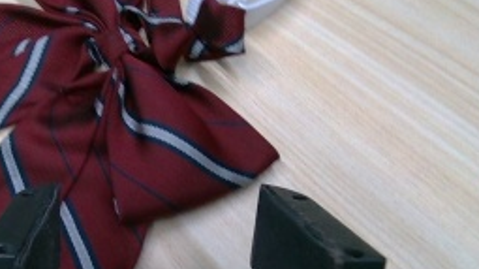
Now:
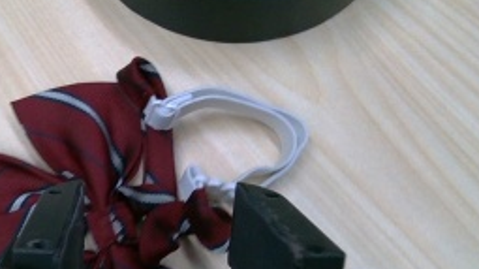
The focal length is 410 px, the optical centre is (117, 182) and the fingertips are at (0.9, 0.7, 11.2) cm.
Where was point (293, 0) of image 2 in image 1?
out of view
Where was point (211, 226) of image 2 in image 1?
[222, 19]
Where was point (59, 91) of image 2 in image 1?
out of view
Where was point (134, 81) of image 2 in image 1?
out of view
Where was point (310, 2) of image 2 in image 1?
out of view
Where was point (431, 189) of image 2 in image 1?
[437, 1]
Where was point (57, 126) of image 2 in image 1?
out of view
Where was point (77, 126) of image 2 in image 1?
out of view
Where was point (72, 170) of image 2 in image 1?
[76, 10]
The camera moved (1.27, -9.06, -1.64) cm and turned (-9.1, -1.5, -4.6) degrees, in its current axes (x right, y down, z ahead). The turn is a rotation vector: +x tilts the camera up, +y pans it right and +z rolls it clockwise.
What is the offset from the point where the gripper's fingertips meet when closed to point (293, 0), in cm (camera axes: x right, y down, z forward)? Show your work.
Same point in image 1: out of view, so can't triangulate
Depth by eye ≈ 15.9 cm
Right of the camera = (x - centre x) * depth / focal length = (293 - 117) * 15.9 / 410 = 6.8 cm
Down from the camera = (y - centre y) * depth / focal length = (0 - 182) * 15.9 / 410 = -7.1 cm
Offset = (right, down, depth) - fingertips = (6.8, -7.1, 15.9) - (0.9, 0.7, 11.2) = (5.9, -7.8, 4.7) cm
Between the fingers? no
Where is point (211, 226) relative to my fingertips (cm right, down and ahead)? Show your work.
Same point in image 1: (222, 19)
Lens distortion: small
With the camera's turn undone = (222, 19) rotated by (9.1, 1.5, 4.6) degrees = (259, -53)
Disparity in y = -53 - 226 = -279 px
Pixels from centre = -53 - 182 = -235 px
Depth = (focal length * move down - pixels from centre * move ahead) / disparity = (410 * (-9.06) - (-235) * (-1.64)) / (-279) = (-3714.6 - 385.4) / (-279) = -4100 / (-279) = 14.7 cm
Right of the camera = (x - centre x) * depth / focal length = (211 - 117) * 14.7 / 410 = 3.4 cm
Down from the camera = (y - centre y) * depth / focal length = (226 - 182) * 14.7 / 410 = 1.6 cm
Offset = (right, down, depth) - fingertips = (3.4, 1.6, 14.7) - (0.9, 0.7, 11.2) = (2.5, 0.9, 3.5) cm
Between the fingers? no
